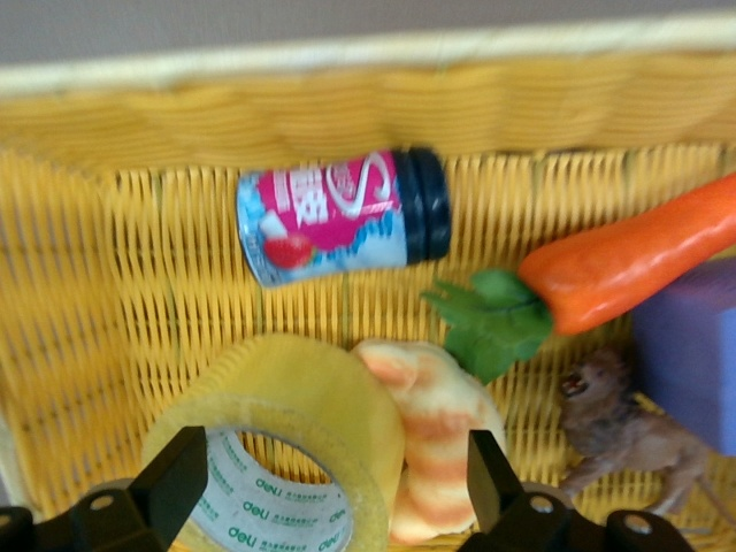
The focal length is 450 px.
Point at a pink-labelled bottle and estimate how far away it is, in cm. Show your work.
Position in the image: (345, 219)
Edge pixels: (239, 234), (448, 199)
Span in the image = √((448 − 239)² + (234 − 199)²) = 212 px
Real span ≈ 7.8 cm
Depth = focal length × real span / span in the image = 450 × 7.8 / 212 = 16.6 cm
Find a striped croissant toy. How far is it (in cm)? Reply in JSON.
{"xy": [436, 443], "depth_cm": 20.4}
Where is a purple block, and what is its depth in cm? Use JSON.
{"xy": [695, 345], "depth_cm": 17.9}
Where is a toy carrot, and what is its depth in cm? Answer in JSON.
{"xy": [631, 265], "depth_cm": 17.9}
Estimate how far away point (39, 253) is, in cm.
18.9
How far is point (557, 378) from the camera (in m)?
0.23
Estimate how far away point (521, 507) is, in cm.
10.3
